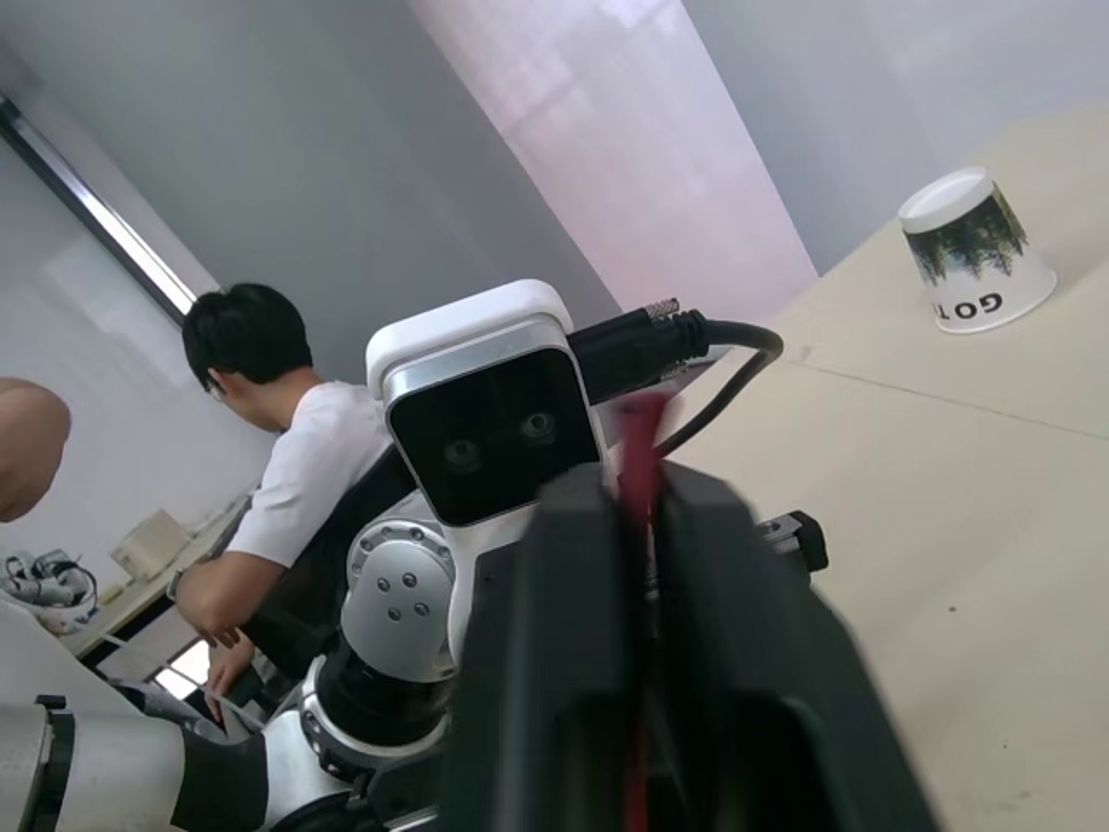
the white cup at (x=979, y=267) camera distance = 18 in
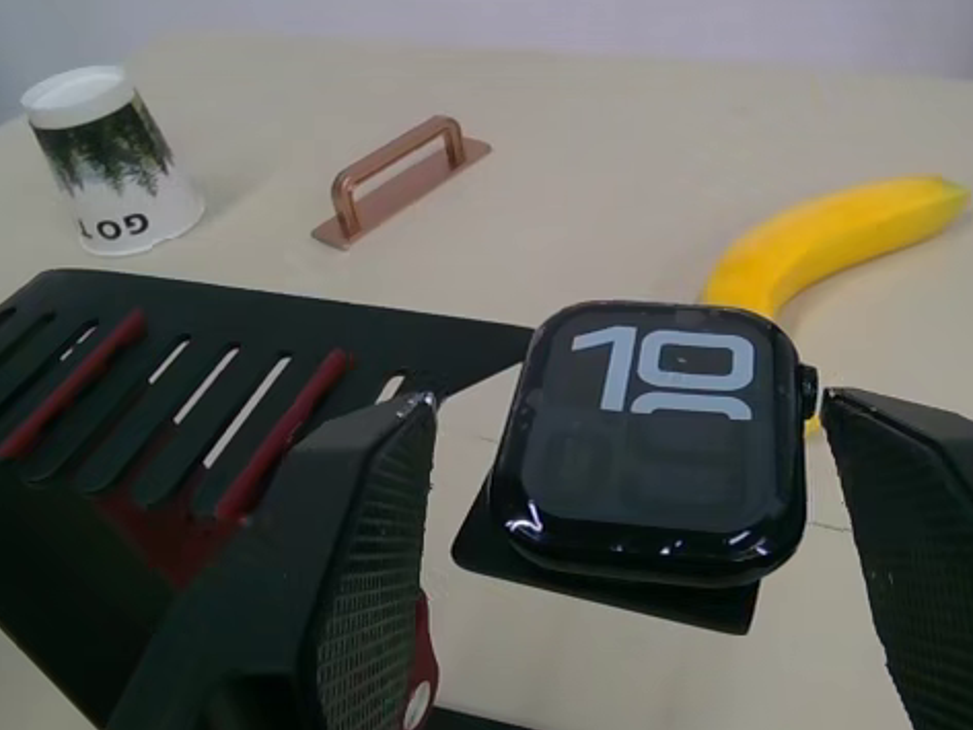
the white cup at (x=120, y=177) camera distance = 18 in
